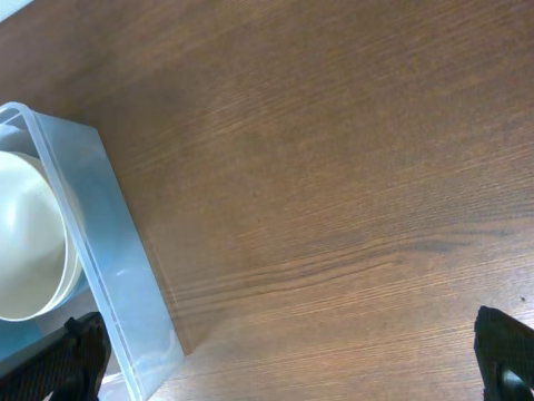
With respect to the gripper tips, the lateral displacement of the container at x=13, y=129 is 26.4cm to the left.
For the fingertips to be even with the container, the arm must advance 27.2cm.
